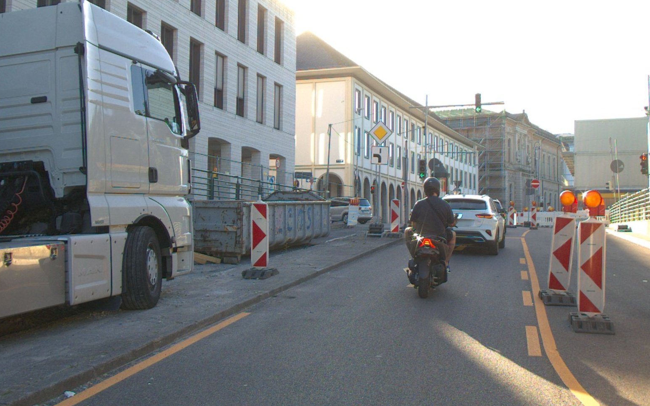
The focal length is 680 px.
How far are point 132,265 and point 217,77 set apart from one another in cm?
2588

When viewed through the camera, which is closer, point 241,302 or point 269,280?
point 241,302

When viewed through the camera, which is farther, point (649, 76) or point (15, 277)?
point (649, 76)

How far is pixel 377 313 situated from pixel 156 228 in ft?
9.73

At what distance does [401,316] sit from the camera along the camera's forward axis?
8353 millimetres

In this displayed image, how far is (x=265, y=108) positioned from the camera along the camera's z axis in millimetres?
37921

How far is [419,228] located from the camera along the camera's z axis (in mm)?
10076

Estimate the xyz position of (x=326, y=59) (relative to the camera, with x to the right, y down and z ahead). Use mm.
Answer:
(169, -11477, 56443)

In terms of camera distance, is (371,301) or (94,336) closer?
(94,336)

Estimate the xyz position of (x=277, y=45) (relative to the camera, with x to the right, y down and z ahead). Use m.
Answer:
(-2.84, -9.02, 40.30)

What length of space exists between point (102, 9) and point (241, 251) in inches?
292

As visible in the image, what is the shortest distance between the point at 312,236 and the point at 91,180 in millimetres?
12320

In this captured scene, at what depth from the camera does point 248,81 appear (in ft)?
117

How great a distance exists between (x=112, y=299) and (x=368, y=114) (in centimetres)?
5131

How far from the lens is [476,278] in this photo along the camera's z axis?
39.9ft

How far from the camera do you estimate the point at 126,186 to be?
7835 millimetres

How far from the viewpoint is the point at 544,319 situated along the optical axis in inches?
320

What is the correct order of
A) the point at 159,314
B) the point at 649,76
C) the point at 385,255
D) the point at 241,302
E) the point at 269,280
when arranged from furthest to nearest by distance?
1. the point at 649,76
2. the point at 385,255
3. the point at 269,280
4. the point at 241,302
5. the point at 159,314

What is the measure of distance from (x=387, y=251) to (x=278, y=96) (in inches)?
951

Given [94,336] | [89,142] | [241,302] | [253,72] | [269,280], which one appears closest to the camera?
[94,336]

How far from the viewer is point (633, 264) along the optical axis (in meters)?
14.9

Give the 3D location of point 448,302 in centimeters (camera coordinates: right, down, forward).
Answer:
(171, 131, 939)

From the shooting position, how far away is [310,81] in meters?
54.5
